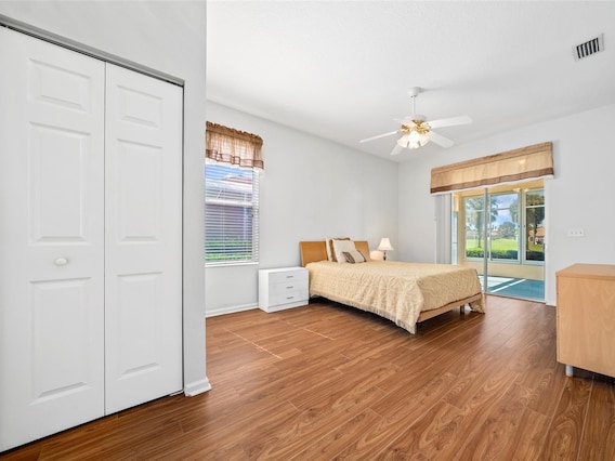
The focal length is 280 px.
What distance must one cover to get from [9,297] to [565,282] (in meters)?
3.30

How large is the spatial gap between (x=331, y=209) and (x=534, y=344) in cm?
339

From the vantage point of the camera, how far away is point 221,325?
3331mm

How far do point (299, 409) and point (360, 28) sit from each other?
2.82 meters

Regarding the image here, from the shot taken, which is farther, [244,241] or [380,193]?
[380,193]

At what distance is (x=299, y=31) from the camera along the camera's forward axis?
2355mm

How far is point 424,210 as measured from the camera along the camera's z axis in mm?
5821

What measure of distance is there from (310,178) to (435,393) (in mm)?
3676

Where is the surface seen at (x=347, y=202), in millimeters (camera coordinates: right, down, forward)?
(766, -529, 5372)

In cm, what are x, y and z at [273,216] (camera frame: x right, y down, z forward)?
(-51, -21, 435)

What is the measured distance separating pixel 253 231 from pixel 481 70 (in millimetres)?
3332

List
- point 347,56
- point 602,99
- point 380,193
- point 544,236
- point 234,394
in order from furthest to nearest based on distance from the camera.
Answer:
point 380,193 > point 544,236 > point 602,99 > point 347,56 > point 234,394

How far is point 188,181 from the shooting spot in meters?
1.85

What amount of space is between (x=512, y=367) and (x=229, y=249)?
3343 millimetres

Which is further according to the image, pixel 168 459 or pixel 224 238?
pixel 224 238

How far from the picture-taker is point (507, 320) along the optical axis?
329cm

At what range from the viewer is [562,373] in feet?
6.52

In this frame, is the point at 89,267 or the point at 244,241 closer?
the point at 89,267

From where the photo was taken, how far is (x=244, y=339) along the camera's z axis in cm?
285

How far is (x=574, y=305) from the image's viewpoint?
6.27 feet

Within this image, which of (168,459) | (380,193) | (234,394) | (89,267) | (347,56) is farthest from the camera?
(380,193)

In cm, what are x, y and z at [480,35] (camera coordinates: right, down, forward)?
(144, -163, 229)

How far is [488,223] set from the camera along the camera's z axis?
5067 millimetres
